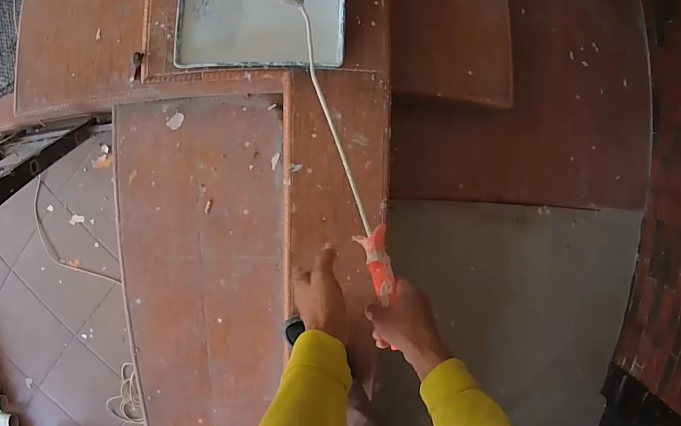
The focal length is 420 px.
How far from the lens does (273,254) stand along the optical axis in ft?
3.916

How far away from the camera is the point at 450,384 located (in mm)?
410

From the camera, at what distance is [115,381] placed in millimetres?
1384

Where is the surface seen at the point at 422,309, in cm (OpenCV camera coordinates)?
(10.2, 11.5, 48.8)

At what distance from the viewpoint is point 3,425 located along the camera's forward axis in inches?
49.98

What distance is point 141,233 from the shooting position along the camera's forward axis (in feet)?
3.664

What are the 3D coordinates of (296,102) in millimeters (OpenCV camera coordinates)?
(-92, -245, 891)

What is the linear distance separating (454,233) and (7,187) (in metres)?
1.319

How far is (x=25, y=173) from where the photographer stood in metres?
0.816

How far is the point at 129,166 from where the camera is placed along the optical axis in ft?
3.545

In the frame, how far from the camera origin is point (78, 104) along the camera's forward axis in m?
0.985

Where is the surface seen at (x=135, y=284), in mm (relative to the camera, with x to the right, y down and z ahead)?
(-618, 205, 1132)

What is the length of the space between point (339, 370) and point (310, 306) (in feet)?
0.272

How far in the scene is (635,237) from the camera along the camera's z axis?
1465 millimetres
